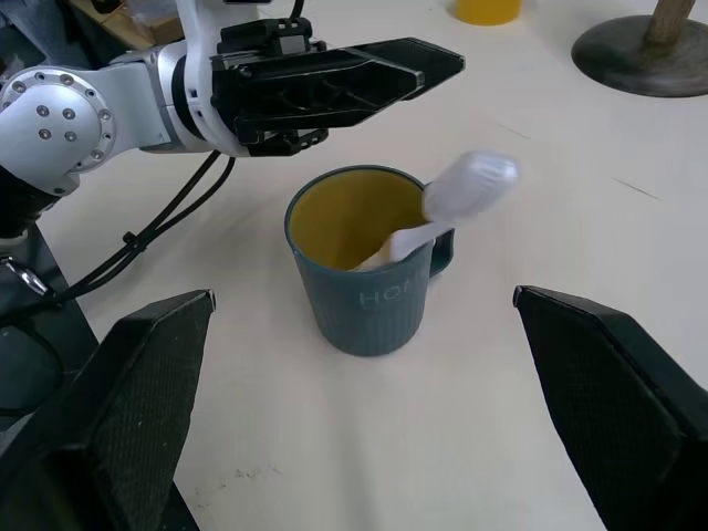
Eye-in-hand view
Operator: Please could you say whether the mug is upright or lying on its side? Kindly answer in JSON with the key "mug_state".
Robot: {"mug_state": "upright"}
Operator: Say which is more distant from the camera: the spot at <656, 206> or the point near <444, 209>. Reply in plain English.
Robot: The spot at <656, 206>, it's more distant.
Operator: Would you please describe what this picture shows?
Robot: A blue mug with a yellow interior stands on a pale table with a white plastic spoon-like utensil in it, while a white and black robot arm reaches in from the upper left and two dark gripper fingers frame the view from below.
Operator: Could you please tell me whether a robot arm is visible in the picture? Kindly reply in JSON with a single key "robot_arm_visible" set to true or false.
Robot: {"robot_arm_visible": true}
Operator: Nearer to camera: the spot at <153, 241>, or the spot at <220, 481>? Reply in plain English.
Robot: The spot at <220, 481> is nearer the lens.
